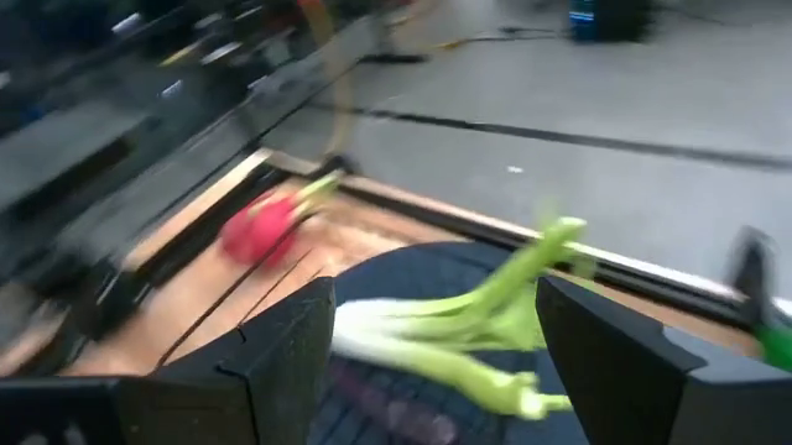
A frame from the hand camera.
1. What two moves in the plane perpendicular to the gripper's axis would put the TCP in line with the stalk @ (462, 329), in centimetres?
right by 4.7, down by 18.5
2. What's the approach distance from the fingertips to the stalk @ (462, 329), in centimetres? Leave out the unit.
24.1
